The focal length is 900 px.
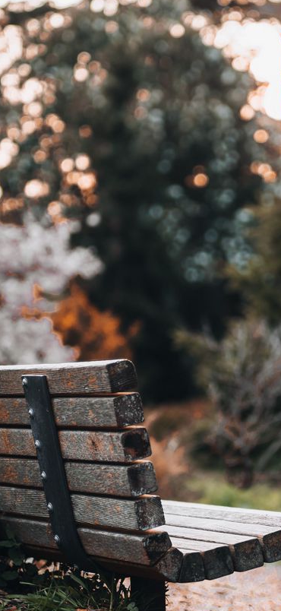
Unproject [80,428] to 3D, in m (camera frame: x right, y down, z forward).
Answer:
(-0.18, 0.37, 2.72)

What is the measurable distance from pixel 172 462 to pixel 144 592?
4.67m

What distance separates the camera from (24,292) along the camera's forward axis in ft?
33.4

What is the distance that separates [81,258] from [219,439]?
3.53 m

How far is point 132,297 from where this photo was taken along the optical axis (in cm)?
1514

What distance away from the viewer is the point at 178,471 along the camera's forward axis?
300 inches

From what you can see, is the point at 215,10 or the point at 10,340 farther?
the point at 215,10

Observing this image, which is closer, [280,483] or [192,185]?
[280,483]

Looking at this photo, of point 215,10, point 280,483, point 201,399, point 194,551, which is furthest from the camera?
point 215,10

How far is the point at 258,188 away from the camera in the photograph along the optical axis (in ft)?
54.2

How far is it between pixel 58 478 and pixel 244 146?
1451cm

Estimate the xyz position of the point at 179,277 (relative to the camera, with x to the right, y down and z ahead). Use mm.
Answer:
(682, -482, 15607)

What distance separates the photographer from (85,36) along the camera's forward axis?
57.0ft

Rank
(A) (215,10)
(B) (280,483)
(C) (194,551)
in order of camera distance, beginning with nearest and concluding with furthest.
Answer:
(C) (194,551) < (B) (280,483) < (A) (215,10)

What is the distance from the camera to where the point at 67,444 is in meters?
2.78

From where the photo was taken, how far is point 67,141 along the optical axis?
16.3m

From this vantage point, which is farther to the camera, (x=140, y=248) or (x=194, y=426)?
(x=140, y=248)

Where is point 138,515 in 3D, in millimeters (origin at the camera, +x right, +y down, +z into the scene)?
(-6, 600, 2545)

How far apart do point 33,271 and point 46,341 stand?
120 centimetres

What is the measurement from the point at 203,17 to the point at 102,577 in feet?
53.0

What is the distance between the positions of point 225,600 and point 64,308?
8.24 m

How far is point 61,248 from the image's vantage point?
35.7 feet

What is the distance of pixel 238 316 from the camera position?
1615 centimetres
